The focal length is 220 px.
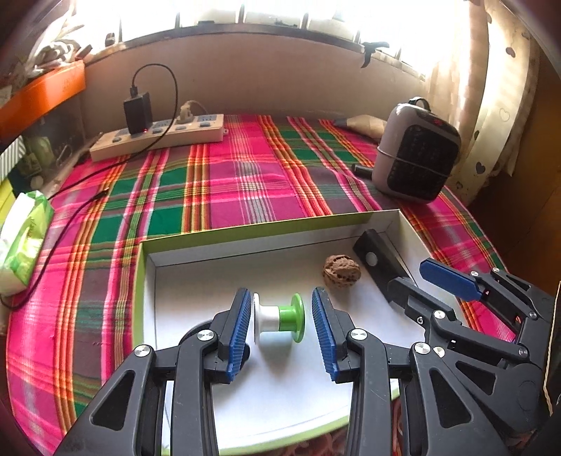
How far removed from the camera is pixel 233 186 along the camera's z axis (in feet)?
0.79

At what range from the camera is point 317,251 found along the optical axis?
0.19 meters

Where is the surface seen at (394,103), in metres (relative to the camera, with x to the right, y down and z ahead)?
(0.322, -0.378, 0.456)

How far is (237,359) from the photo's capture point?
7.5 cm

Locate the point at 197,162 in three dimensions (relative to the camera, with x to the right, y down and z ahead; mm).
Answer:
(-111, -103, 266)

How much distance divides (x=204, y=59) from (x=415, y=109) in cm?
40.4

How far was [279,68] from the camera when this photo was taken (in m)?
0.36

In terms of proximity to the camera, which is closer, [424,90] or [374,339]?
[374,339]

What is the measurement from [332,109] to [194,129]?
345 millimetres

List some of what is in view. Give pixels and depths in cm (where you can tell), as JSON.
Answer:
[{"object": "brown walnut", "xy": [342, 272], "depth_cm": 15.4}, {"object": "black charger", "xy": [158, 137], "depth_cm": 27.5}, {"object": "green tissue pack", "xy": [21, 239]}]

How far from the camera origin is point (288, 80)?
1.269ft

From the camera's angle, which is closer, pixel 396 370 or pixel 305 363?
pixel 396 370

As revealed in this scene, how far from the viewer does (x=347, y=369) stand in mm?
63

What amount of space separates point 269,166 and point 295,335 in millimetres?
219

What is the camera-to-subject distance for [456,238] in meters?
0.24

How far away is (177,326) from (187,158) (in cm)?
23.0

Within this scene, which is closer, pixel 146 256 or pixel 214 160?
pixel 146 256

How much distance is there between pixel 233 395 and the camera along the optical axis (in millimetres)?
110
